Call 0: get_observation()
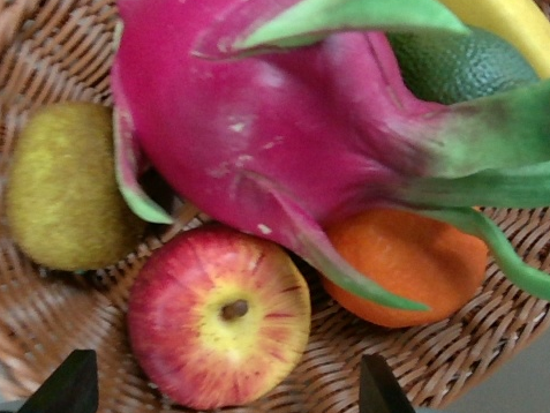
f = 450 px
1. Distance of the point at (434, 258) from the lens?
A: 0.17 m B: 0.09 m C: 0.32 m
A
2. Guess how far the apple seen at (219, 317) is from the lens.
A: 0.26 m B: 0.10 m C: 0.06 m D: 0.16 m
D
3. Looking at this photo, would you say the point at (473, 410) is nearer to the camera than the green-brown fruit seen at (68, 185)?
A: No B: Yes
A
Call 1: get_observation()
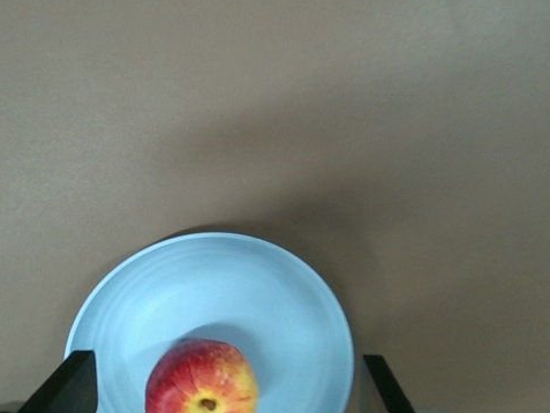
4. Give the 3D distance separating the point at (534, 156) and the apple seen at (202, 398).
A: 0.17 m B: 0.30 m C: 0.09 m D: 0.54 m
B
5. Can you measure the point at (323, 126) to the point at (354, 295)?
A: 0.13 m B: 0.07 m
A
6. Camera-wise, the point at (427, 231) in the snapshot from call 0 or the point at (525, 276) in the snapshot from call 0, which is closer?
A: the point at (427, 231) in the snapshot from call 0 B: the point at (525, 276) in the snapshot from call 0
B
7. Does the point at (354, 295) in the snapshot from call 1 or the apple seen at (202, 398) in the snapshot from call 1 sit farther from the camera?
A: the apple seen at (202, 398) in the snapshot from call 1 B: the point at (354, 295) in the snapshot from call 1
B
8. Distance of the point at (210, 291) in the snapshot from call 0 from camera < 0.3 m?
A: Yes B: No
A
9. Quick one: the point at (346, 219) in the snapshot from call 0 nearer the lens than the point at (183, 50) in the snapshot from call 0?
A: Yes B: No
B
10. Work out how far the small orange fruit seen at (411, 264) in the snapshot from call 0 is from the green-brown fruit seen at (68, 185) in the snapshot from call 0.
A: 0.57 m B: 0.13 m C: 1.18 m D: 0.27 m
B
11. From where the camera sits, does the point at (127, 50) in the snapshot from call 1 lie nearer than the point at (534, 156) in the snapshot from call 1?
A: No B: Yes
B
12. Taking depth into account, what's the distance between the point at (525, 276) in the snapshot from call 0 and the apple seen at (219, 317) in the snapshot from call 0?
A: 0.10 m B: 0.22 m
A
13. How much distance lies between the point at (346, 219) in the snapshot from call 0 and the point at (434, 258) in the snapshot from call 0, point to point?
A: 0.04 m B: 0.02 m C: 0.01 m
A
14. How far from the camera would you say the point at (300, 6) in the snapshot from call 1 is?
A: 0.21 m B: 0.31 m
B
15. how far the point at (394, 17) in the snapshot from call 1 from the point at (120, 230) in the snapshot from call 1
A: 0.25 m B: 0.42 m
A
